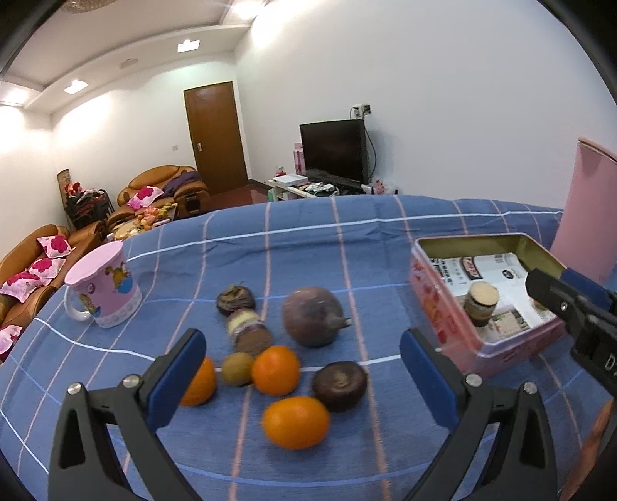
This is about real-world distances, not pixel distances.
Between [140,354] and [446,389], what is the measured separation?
0.834ft

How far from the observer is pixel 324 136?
162.1cm

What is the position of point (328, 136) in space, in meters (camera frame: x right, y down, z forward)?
(0.205, -0.958, 1.584)

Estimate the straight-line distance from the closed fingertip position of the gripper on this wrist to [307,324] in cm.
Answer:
4.2

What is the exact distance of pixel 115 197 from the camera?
3005 millimetres

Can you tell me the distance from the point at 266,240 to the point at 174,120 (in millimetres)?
4237

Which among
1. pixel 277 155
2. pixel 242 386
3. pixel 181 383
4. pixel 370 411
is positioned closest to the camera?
pixel 181 383

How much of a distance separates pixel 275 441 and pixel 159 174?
397.9 cm

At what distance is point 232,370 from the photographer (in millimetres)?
157

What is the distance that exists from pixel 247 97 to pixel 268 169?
1.39m

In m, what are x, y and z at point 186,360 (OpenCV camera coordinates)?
(-0.048, 0.040, 0.084)

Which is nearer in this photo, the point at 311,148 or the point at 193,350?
the point at 193,350

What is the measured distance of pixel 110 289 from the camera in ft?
0.71

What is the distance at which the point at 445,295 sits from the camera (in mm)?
162

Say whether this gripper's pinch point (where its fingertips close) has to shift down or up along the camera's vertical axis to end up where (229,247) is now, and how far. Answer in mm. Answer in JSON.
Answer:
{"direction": "up", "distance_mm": 56}

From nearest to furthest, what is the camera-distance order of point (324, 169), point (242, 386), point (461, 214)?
point (242, 386), point (461, 214), point (324, 169)

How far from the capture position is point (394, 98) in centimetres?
110.7

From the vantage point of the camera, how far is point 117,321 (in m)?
0.23

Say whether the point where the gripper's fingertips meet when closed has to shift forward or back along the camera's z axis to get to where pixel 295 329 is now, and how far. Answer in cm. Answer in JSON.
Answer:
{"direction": "forward", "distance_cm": 4.4}

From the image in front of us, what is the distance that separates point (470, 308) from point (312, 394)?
156 mm

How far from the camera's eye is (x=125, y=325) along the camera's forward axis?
22.8cm

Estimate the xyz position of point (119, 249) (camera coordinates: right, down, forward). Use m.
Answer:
(-0.228, -0.018, 0.231)

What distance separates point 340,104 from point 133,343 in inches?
76.82

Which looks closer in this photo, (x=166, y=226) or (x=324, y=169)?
(x=166, y=226)

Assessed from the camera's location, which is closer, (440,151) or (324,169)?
(440,151)

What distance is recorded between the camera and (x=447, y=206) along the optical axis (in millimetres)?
282

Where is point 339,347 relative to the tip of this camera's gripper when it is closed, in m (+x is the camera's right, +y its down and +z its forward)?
(0.032, 0.035, 0.057)
